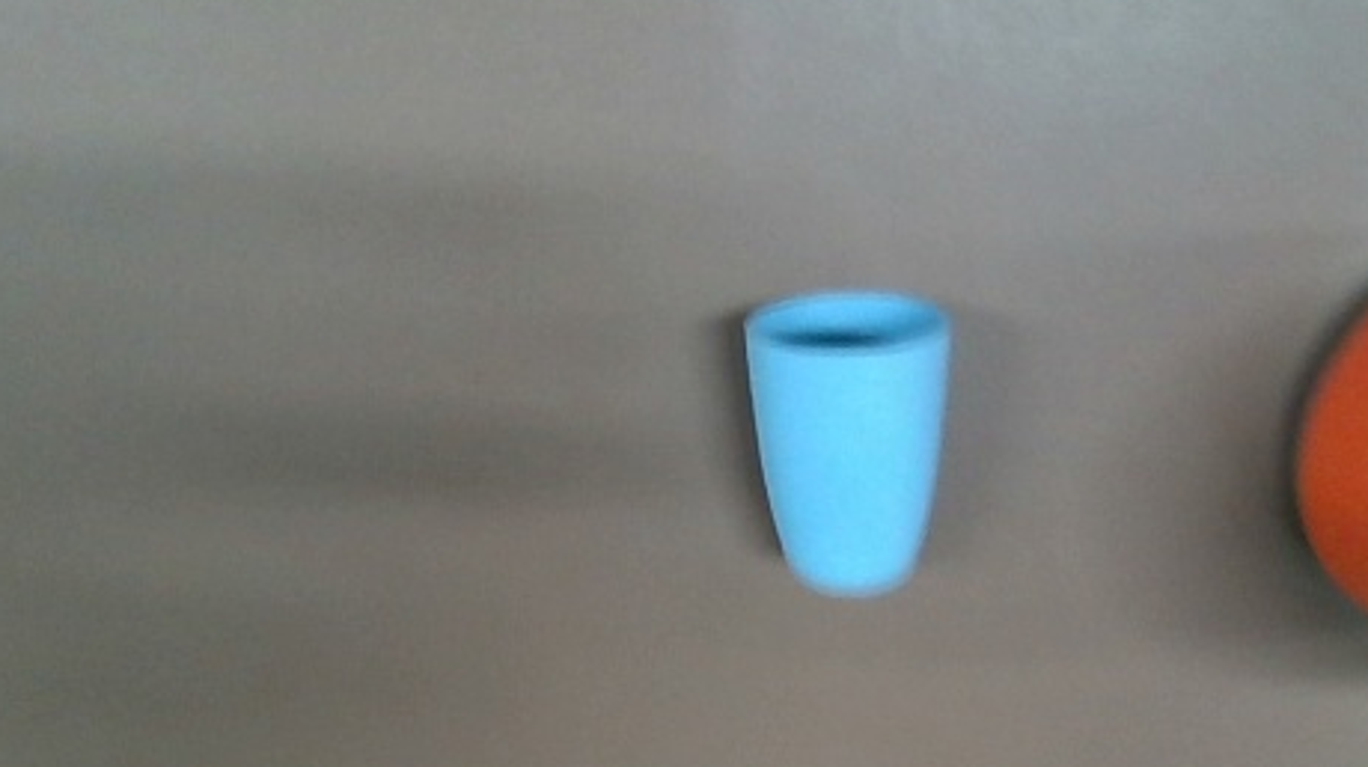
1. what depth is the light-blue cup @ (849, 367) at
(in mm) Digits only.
410
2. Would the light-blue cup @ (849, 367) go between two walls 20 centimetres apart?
yes
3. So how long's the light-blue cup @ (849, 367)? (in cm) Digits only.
12.3
